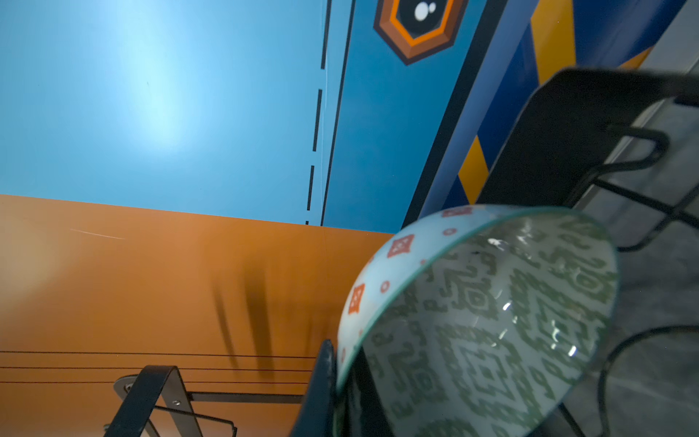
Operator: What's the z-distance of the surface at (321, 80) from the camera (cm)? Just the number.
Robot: 13.5
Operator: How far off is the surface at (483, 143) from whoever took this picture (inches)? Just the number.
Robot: 6.3
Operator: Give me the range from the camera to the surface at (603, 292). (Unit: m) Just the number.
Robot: 0.101
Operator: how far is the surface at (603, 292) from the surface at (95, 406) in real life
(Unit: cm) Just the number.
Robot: 57.6
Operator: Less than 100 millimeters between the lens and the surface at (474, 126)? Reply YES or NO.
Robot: NO.
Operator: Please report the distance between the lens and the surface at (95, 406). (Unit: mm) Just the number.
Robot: 354
